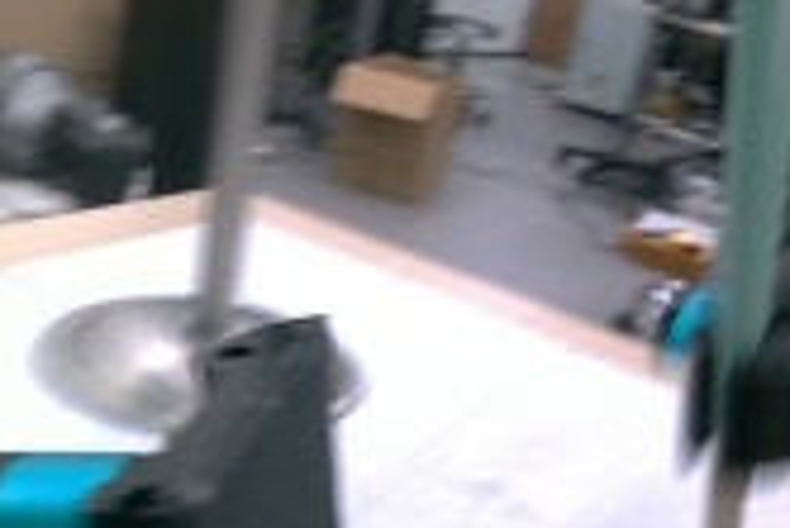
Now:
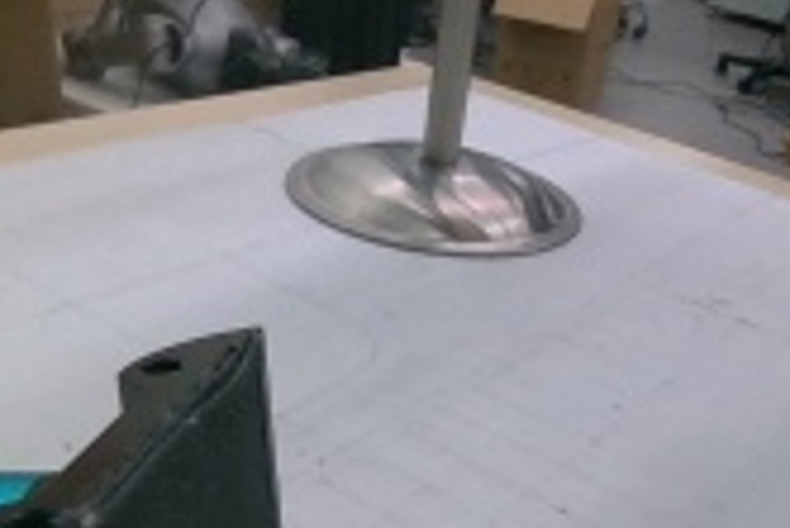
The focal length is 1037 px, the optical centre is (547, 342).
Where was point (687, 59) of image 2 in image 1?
[529, 147]
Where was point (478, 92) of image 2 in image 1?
[269, 226]
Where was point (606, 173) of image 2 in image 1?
[399, 327]
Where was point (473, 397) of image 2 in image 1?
out of view
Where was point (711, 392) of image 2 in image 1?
out of view
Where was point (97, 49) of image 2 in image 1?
out of view
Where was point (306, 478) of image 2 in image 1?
out of view
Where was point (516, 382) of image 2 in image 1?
out of view
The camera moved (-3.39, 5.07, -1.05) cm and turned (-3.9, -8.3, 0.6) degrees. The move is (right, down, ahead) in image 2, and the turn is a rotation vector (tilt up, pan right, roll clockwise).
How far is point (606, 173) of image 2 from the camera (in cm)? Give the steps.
In image 1: (399, 327)
Lens distortion: small
Without the rotation = (399, 327) rotated by (3.9, 8.3, -0.6) degrees = (550, 257)
Shift in y = 257 − 173 = 84 px
Pixels from centre = 257 − 342 = -85 px
Depth = (focal length × move down − pixels from centre × move ahead) ÷ shift = (1037 × 5.07 − (-85) × (-1.05)) ÷ 84 = (5257.59 − 89.25) ÷ 84 = 5168.34 ÷ 84 = 61.5 cm
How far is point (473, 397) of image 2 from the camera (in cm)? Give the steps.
In image 1: out of view, so can't triangulate
Estimated depth ≈ 35.9 cm
